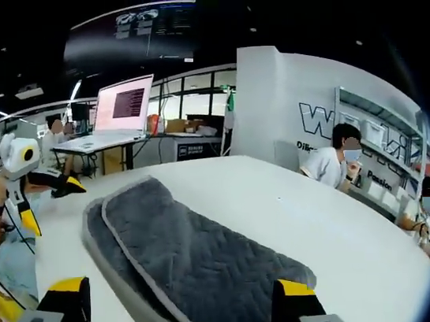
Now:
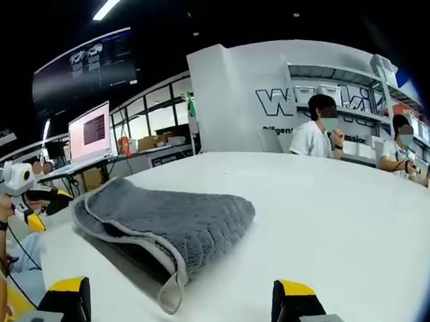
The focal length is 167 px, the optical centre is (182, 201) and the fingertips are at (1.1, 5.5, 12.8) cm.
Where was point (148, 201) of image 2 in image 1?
[195, 234]
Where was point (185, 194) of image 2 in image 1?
[246, 240]
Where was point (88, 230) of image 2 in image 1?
[104, 259]
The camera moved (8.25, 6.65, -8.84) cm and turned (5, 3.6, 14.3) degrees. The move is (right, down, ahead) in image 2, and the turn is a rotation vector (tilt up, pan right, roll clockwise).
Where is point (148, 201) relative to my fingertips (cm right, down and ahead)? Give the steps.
In image 1: (195, 234)
Lens distortion: small
Without the rotation = (195, 234) rotated by (-5, -3.6, -14.3) degrees = (194, 246)
Shift in x = 194 - 148 = 46 px
Pixels from centre = 194 - 182 = 12 px
Depth = (focal length · move right - pixels from centre · move ahead) / shift = (167 · 8.25 - 12 · (-8.84)) / 46 = (1377.75 - (-106.08)) / 46 = 1483.83 / 46 = 32.3 cm
Right of the camera = (x - centre x) · depth / focal length = (148 - 182) · 32.3 / 167 = -6.6 cm
Down from the camera = (y - centre y) · depth / focal length = (201 - 201) · 32.3 / 167 = 0.0 cm
From the fingertips = (right, down, depth) - fingertips = (-6.6, 0.0, 32.3) - (1.1, 5.5, 12.8) = (-7.7, -5.5, 19.5) cm
Between the fingers? no
